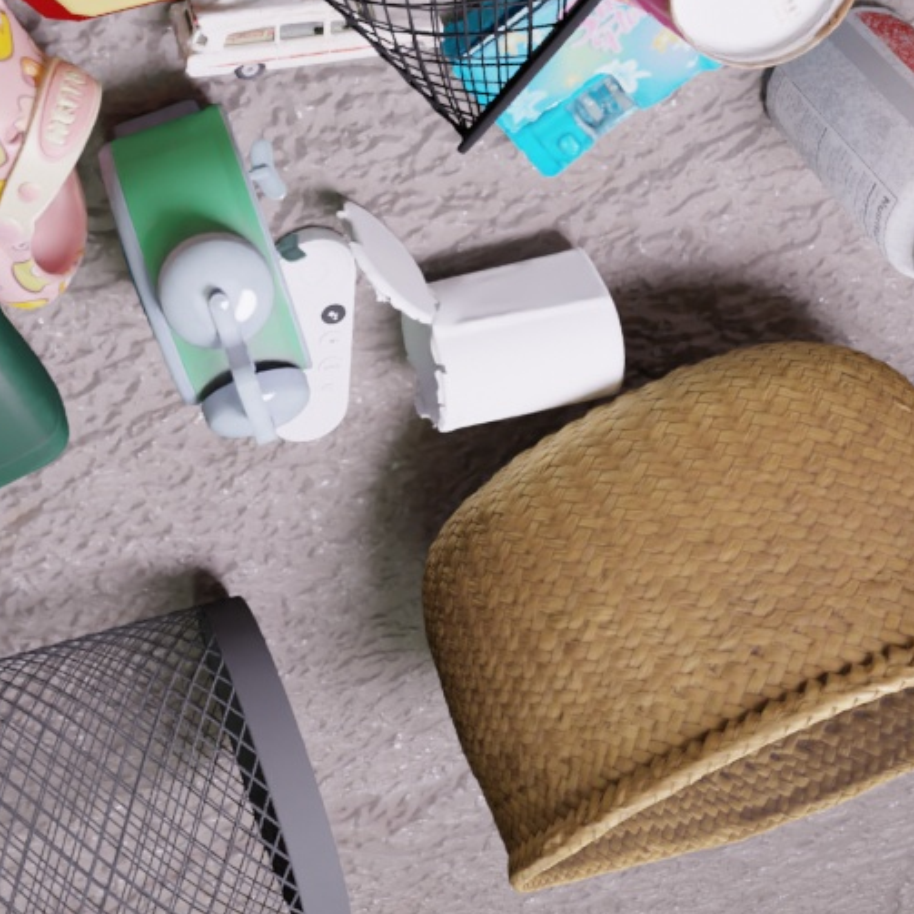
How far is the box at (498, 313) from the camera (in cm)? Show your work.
Opposite edges: (342, 205), (618, 388)
Actual size: about 16.1 cm
Size in the image = sqrt((618 - 342)^2 + (388 - 205)^2) = 331 px
Focal length: about 1670 px
Distance from the camera = focal length * actual size / size in the image = 1670 * 16.1 / 331 = 81.2 cm
